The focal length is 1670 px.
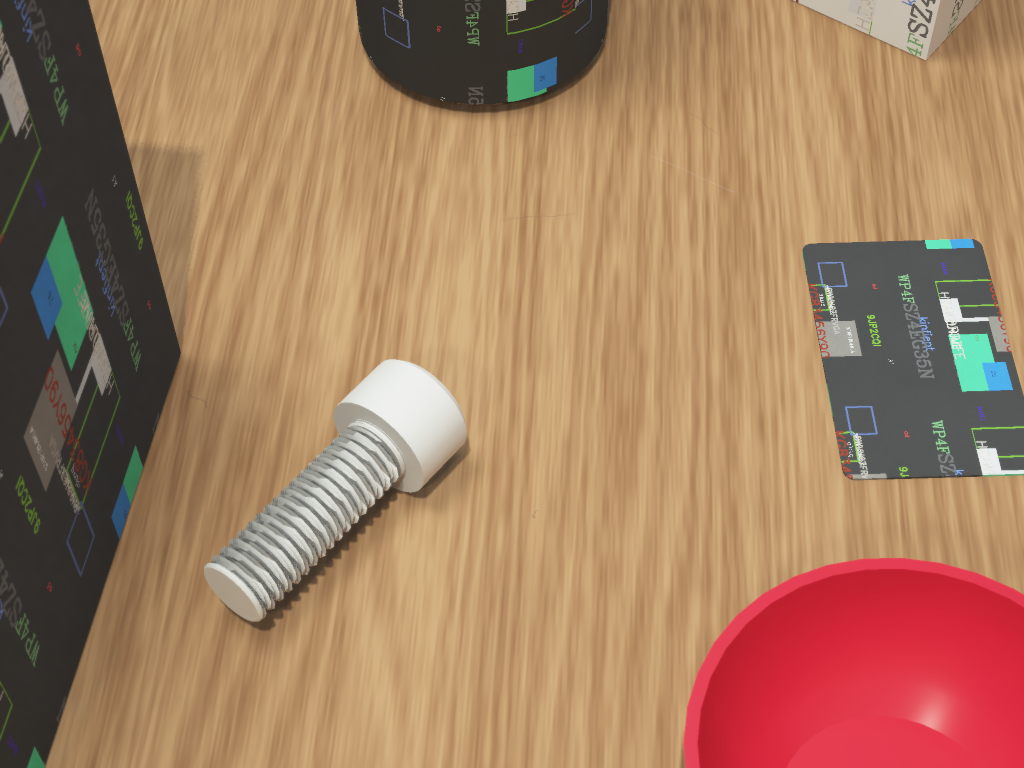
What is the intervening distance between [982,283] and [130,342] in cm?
24.5

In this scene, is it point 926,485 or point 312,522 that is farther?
point 926,485

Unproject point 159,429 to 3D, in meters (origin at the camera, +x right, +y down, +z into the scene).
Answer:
(-0.098, 0.013, 0.463)

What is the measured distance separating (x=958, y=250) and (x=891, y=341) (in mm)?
43

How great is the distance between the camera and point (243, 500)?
448 millimetres

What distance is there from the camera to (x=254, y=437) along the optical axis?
46.1cm

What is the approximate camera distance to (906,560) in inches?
15.38

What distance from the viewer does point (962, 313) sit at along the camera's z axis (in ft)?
1.592

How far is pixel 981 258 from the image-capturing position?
498 mm

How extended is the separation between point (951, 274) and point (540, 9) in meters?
0.147

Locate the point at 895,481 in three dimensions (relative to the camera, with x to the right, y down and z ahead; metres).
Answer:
(0.103, 0.026, 0.450)

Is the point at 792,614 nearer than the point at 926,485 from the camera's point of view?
Yes

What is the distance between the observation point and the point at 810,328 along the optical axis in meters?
0.483

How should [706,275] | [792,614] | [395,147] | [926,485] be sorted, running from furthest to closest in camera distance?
[395,147]
[706,275]
[926,485]
[792,614]

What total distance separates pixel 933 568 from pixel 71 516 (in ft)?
0.671

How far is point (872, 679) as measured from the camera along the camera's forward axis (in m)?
0.403

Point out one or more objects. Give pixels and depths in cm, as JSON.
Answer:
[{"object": "card", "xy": [916, 360], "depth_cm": 47.5}]

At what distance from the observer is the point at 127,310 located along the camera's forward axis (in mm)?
428
